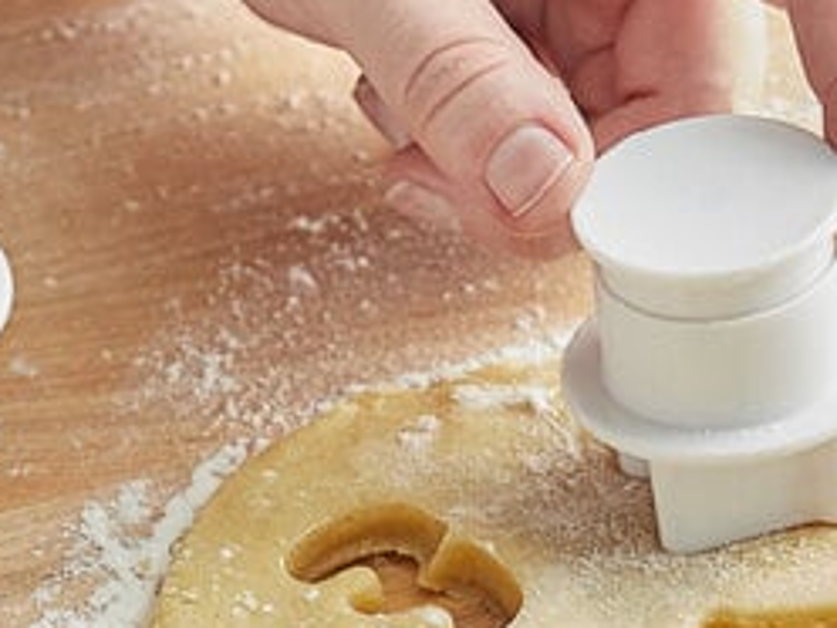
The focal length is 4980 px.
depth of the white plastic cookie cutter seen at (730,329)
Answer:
717 millimeters.
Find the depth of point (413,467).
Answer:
764 millimeters.
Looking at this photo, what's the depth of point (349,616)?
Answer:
741 millimeters.
